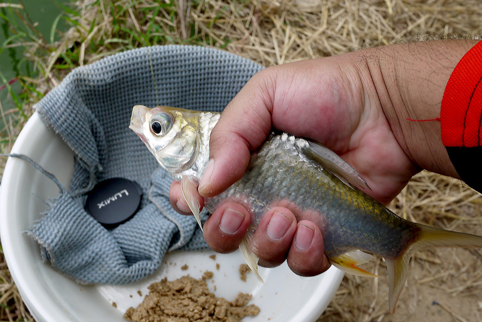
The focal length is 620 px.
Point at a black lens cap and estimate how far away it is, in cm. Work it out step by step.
Position in the image: (113, 201)
Edge pixels: (88, 212), (141, 188)
Span in the image = sqrt((141 - 88)^2 + (212 - 188)^2) = 58 px
Actual span: about 4.8 cm
Distance = focal length * actual span / span in the image = 620 * 4.8 / 58 = 51.3 cm
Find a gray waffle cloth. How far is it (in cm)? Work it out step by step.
Position in the image: (127, 156)
Edge pixels: (77, 281), (174, 45)
Span in the image = sqrt((174 - 77)^2 + (281 - 45)^2) = 255 px
Actual span: about 20.6 cm
Distance = focal length * actual span / span in the image = 620 * 20.6 / 255 = 50.1 cm
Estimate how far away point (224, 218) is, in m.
0.355
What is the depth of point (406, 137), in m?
0.402
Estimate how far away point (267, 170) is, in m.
0.353
